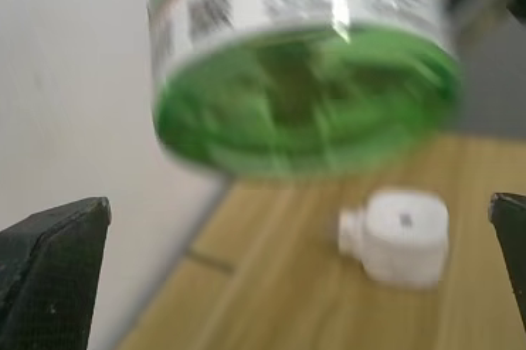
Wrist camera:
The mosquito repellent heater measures 7.5 centimeters across.
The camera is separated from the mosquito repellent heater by 36.0 centimeters.
